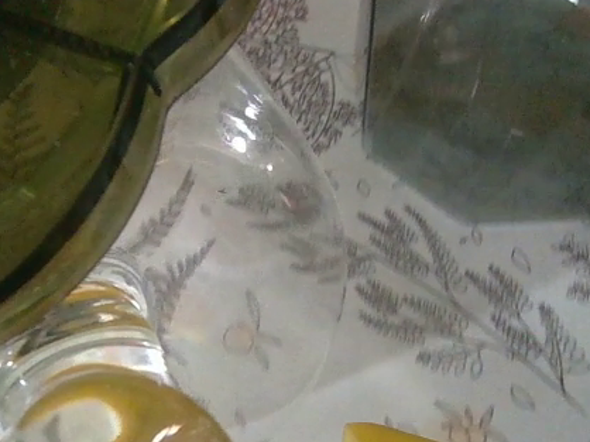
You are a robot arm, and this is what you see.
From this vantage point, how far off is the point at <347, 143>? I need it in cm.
17.6
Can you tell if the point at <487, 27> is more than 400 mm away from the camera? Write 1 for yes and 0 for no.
0
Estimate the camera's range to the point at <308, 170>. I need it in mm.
173
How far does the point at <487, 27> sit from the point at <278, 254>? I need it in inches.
4.1
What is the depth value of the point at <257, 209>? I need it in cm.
16.8
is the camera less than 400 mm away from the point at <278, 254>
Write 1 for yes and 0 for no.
1
